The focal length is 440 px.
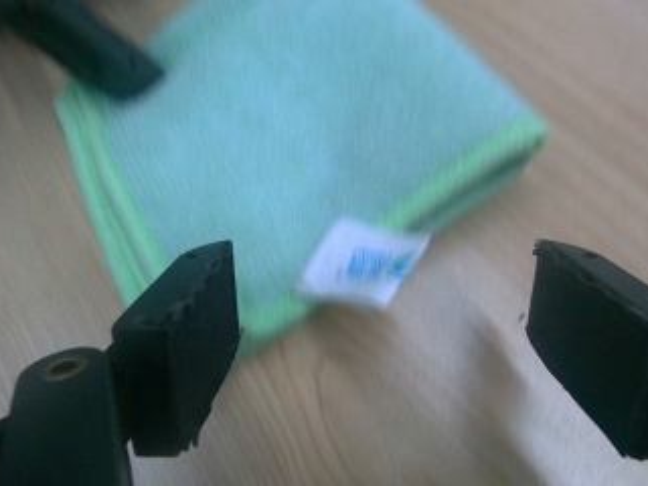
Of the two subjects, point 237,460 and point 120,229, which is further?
point 120,229

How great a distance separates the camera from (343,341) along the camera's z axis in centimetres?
12.5

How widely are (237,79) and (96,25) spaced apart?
1.80 inches

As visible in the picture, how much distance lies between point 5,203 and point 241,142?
87 millimetres

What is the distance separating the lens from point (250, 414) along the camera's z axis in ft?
0.392

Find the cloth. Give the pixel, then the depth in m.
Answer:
(290, 132), 0.149 m

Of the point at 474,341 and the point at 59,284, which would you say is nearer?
the point at 474,341

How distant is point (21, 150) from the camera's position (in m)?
0.169

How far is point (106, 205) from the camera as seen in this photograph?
150 millimetres

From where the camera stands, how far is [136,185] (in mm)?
151

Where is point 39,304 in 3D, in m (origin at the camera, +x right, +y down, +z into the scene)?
(-0.088, 0.019, 0.141)

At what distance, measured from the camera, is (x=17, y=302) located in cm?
14.2

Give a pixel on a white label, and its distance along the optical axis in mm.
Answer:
[363,262], 124 mm

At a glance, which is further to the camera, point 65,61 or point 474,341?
point 65,61

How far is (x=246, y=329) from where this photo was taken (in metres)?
0.127

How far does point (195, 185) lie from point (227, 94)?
0.036 meters

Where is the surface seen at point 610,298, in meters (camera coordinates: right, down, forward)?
(0.047, 0.009, 0.070)

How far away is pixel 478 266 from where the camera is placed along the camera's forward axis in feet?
0.426

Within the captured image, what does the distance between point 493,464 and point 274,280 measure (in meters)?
0.076
